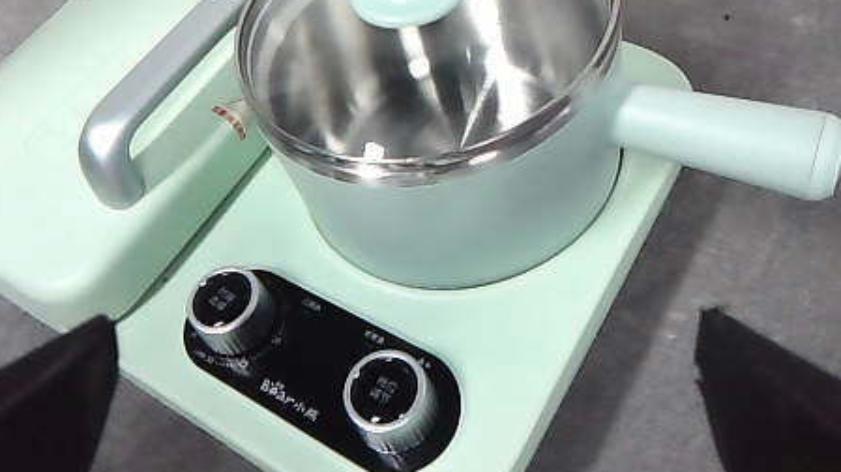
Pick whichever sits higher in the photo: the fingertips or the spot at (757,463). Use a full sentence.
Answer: In the photo, the fingertips appear higher than the spot at (757,463).
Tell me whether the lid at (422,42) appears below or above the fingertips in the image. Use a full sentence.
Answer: The lid at (422,42) appears above the fingertips in the image.
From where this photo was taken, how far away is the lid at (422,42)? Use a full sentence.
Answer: Relative to the camera, the lid at (422,42) sits at a depth of 321 mm.
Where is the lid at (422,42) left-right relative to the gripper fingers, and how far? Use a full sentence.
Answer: Laterally, the lid at (422,42) lies away from the gripper tips by 5 mm right.
